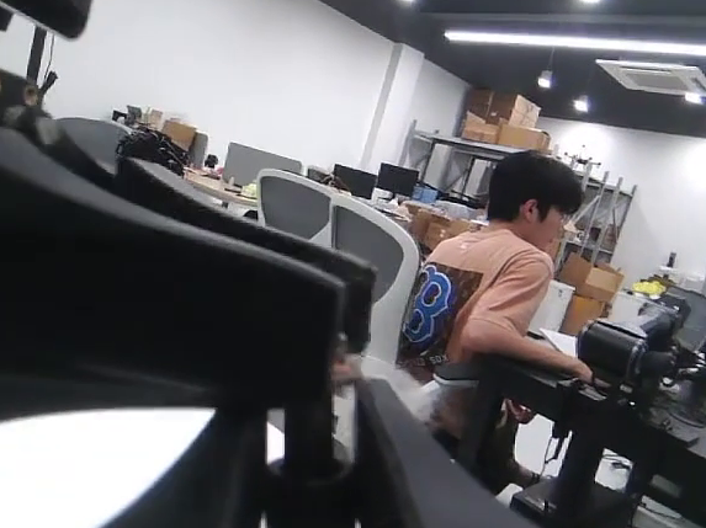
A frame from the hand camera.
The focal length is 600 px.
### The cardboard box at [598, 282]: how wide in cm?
34 centimeters

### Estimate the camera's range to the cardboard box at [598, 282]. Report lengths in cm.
643 centimeters

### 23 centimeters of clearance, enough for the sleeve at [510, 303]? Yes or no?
Yes

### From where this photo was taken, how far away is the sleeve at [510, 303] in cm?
153 centimeters

